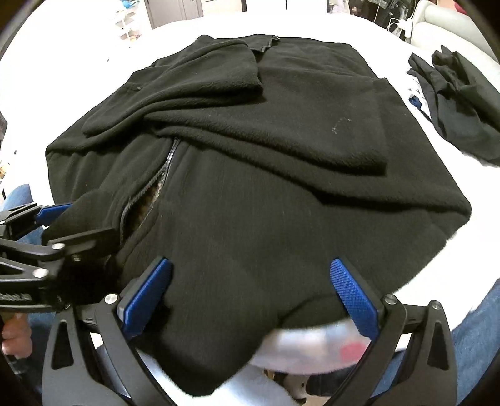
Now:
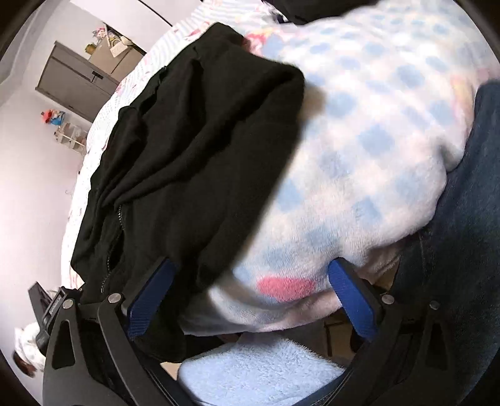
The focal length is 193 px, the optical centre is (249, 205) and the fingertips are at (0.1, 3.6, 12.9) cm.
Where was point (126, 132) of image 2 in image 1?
[234, 67]
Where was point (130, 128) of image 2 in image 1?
[248, 68]
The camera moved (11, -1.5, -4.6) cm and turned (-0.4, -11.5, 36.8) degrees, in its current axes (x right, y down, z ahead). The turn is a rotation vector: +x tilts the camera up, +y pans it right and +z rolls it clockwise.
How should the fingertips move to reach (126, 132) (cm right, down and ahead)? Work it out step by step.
Same point in image 1: (234, 67)
Lens distortion: too large to triangulate
Estimated depth ≈ 20.8 cm
Right of the camera ≈ -16.9 cm
Down from the camera ≈ -9.9 cm
From the fingertips = (right, down, depth) - fingertips = (-16.9, -9.9, 20.8) - (0.1, 3.6, 12.9) = (-17.0, -13.5, 7.9) cm
Between the fingers? no
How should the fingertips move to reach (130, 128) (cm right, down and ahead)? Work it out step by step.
Same point in image 1: (248, 68)
Lens distortion: too large to triangulate
Estimated depth ≈ 20.5 cm
Right of the camera ≈ -15.9 cm
Down from the camera ≈ -10.2 cm
From the fingertips = (right, down, depth) - fingertips = (-15.9, -10.2, 20.5) - (0.1, 3.6, 12.9) = (-16.0, -13.8, 7.6) cm
Between the fingers? no
